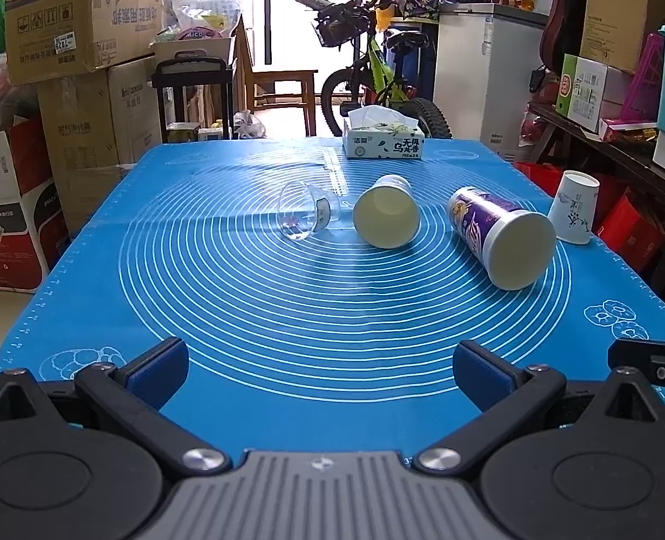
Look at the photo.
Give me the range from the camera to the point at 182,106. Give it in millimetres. roughly 1187 mm
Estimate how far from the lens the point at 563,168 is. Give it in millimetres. roughly 1216 mm
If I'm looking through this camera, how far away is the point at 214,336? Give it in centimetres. roughly 31.4 cm
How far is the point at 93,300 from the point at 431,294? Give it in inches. roughly 12.6 in
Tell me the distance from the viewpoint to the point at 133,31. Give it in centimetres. roughly 78.9 cm
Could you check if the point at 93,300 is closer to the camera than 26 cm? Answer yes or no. no
